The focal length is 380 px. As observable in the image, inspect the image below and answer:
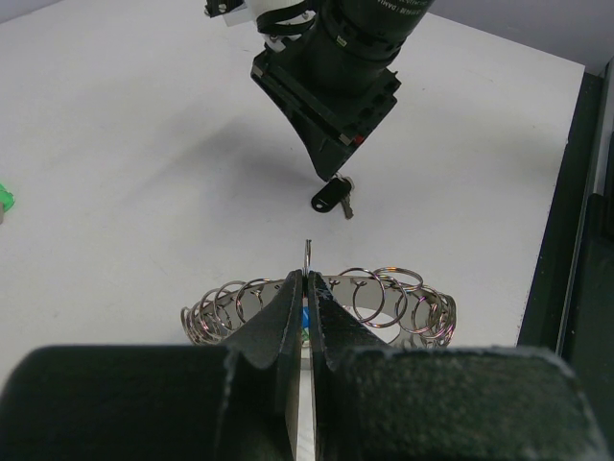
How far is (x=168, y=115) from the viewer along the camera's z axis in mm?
410

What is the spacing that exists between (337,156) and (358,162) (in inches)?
3.28

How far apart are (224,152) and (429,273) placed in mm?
231

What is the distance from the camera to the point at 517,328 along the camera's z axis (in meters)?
0.30

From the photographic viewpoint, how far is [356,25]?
0.22 metres

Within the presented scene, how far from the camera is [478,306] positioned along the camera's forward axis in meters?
0.30

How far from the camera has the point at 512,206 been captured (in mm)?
376

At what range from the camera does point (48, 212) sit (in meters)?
0.32

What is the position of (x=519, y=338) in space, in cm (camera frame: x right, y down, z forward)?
(16.6, 8.1, 29.5)

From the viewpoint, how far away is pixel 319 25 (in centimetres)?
23.6

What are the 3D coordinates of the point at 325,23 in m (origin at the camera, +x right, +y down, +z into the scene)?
(0.010, -0.131, 0.230)

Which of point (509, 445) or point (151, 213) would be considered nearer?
point (509, 445)

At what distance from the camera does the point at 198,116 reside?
0.41 metres

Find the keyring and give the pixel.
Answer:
[429,311]

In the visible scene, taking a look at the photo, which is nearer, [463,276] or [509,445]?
[509,445]

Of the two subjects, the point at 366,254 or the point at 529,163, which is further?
the point at 529,163

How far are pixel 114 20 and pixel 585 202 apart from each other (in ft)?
2.08

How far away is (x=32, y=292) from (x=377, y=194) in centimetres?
30.0
